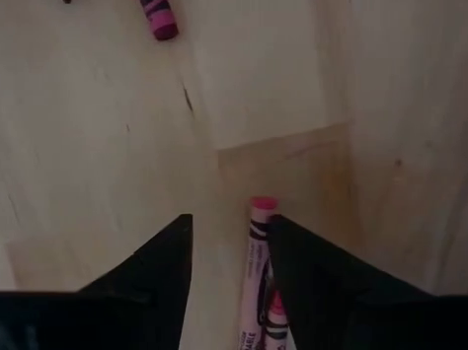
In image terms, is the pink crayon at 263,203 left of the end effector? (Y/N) N.
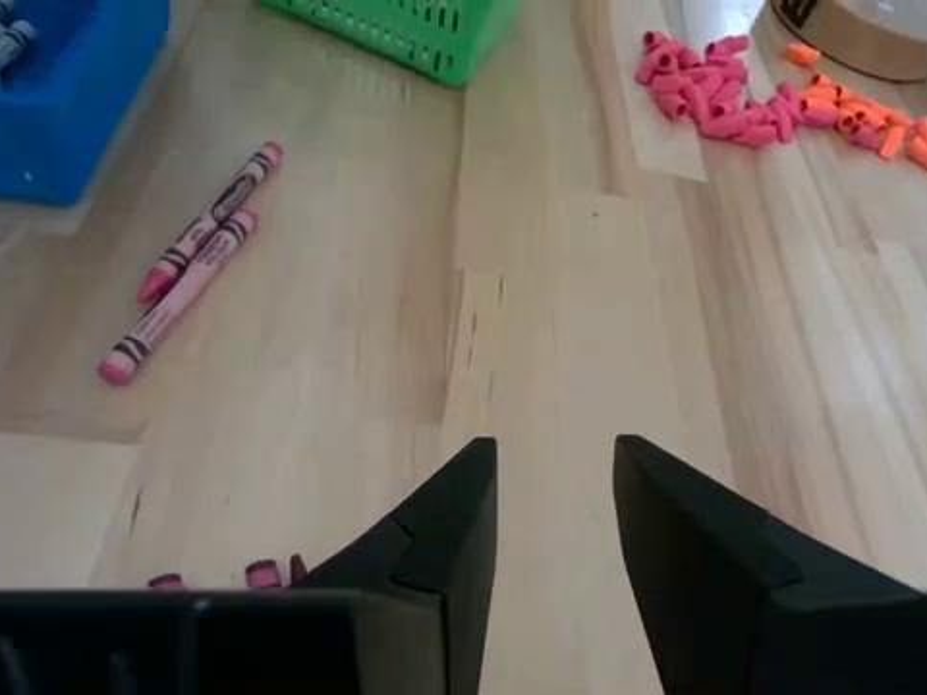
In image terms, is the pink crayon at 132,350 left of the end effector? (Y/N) Y.
